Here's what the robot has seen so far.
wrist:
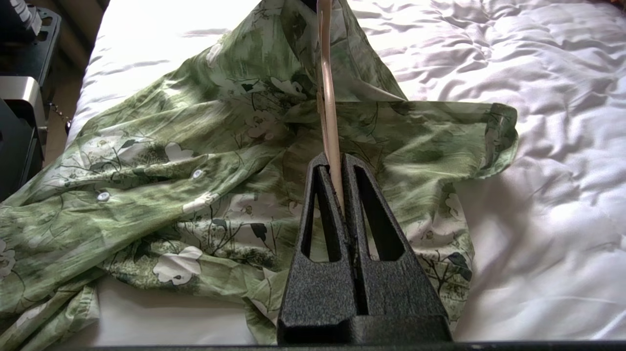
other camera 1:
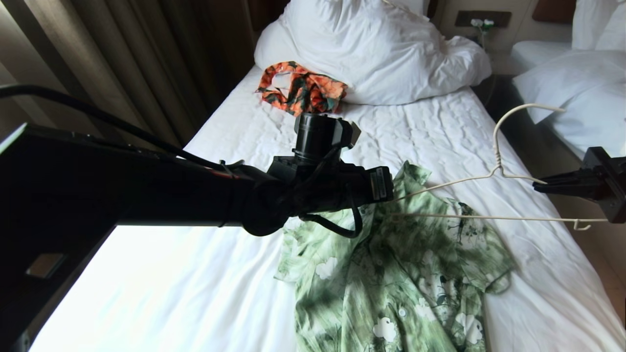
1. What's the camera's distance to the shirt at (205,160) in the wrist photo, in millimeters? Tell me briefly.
I'd say 395mm.
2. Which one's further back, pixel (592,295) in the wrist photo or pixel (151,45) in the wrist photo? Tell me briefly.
The farther one is pixel (151,45) in the wrist photo.
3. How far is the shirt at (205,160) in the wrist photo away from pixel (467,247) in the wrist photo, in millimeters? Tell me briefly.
311mm or so.
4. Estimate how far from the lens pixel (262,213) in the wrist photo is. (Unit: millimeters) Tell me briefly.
About 360mm from the camera.
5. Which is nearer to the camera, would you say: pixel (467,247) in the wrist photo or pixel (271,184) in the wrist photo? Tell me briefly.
Pixel (467,247) in the wrist photo is closest.
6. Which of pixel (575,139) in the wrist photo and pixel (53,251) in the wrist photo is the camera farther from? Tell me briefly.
It's pixel (575,139) in the wrist photo.
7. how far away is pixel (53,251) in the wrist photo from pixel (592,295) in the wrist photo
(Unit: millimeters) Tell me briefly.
Approximately 535mm.
